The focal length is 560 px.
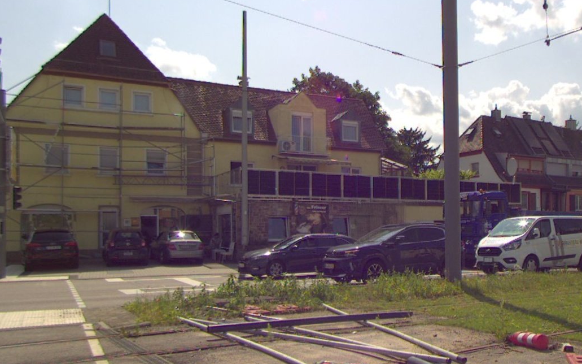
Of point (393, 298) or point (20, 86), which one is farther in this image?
point (20, 86)

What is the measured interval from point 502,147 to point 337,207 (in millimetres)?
22098

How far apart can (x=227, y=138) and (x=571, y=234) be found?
1943cm

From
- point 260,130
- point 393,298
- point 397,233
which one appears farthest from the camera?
point 260,130

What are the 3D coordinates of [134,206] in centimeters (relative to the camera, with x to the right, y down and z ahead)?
(-802, 125, 2985)

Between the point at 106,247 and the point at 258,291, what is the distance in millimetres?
14594

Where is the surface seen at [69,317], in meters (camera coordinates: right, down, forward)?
(-3.51, 2.10, 9.26)

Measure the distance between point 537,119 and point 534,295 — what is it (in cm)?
4254

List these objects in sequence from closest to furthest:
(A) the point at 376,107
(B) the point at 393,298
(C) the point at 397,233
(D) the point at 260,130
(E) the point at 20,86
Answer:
(B) the point at 393,298, (C) the point at 397,233, (E) the point at 20,86, (D) the point at 260,130, (A) the point at 376,107

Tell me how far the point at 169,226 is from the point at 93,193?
4025mm

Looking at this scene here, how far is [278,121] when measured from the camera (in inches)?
1288

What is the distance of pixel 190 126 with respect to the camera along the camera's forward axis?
103 feet

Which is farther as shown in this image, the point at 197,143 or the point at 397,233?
the point at 197,143

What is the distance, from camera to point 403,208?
30203 millimetres

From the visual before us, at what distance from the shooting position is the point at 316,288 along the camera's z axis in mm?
11517

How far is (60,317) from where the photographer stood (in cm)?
922

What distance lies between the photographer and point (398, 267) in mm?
13615

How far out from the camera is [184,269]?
21156mm

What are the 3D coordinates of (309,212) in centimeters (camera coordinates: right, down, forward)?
(98, 145, 2781)

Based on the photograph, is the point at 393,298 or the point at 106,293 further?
the point at 106,293

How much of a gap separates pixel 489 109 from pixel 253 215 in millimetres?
29321

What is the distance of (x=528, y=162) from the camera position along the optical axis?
43674mm

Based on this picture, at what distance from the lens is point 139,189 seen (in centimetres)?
3001
